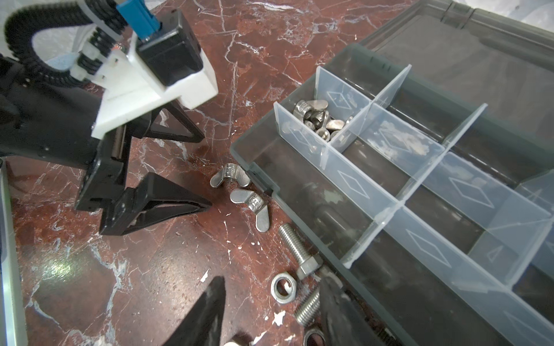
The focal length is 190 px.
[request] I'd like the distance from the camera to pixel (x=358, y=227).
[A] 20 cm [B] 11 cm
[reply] [A]
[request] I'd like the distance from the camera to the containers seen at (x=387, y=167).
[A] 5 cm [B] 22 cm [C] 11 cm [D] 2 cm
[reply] [B]
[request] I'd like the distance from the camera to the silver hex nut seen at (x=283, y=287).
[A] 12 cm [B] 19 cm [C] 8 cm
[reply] [B]
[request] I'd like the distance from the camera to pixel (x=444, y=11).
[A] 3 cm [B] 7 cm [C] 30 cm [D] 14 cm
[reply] [C]
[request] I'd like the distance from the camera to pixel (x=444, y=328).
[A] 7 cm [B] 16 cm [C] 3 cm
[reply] [B]
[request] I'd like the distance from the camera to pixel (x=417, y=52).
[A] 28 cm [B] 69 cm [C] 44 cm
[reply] [A]
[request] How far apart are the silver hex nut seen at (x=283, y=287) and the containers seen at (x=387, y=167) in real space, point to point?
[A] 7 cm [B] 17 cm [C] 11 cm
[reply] [B]
